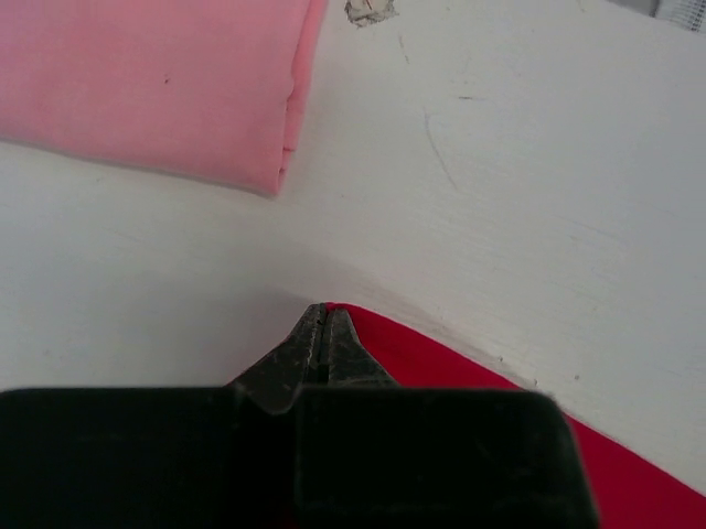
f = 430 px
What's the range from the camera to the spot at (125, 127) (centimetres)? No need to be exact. 18cm.
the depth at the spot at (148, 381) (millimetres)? 190mm.
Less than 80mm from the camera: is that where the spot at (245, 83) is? No.
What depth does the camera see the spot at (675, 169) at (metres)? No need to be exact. 0.22m.
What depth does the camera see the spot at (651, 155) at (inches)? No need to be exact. 9in.
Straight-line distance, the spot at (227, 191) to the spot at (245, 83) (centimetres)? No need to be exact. 5cm.
